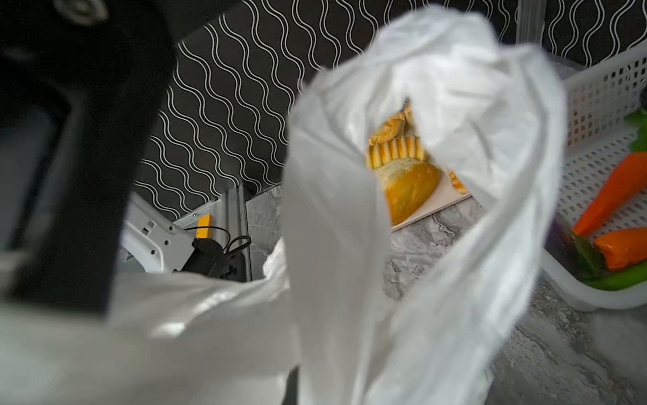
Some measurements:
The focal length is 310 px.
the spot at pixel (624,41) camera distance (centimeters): 52.9
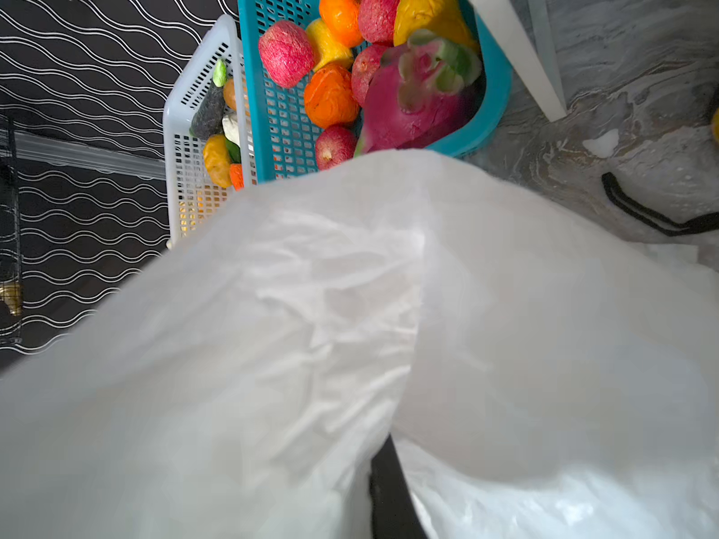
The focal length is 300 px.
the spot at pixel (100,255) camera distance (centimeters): 69.0
